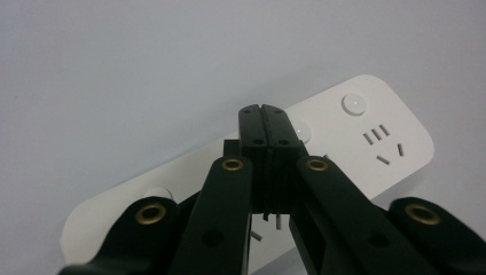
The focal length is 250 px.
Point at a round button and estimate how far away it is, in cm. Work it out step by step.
Location: (353, 100)
Edge pixels: (342, 104), (365, 104)
Apparent size = 365 - 342 = 23 px
True size ≈ 1.4 cm
Depth = focal length * true size / apparent size = 250 * 1.4 / 23 = 15.2 cm
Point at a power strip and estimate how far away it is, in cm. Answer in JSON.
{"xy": [357, 126], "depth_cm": 14.6}
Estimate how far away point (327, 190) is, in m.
0.065
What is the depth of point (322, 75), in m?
0.199
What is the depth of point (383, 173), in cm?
13.6
